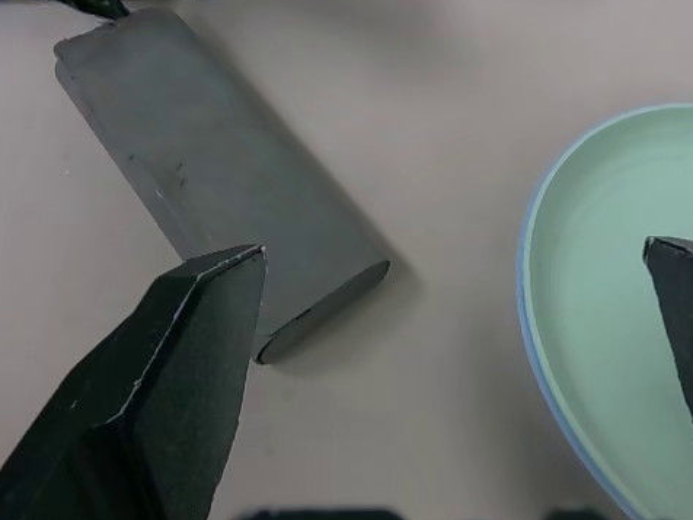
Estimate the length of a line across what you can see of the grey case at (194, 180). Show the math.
True size ≈ 6.2 cm
Endpoints: (151, 213), (275, 122)
Apparent size = √((275 - 151)² + (213 - 122)²) = 154 px
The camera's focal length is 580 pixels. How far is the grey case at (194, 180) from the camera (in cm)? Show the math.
Depth = focal length × true size / apparent size = 580 × 6.2 / 154 = 23.4 cm
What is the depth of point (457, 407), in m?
0.207
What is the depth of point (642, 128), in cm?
25.5
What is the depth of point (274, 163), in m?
0.228
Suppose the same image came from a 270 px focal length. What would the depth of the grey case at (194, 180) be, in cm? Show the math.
Depth = focal length × true size / apparent size = 270 × 6.2 / 154 = 10.9 cm
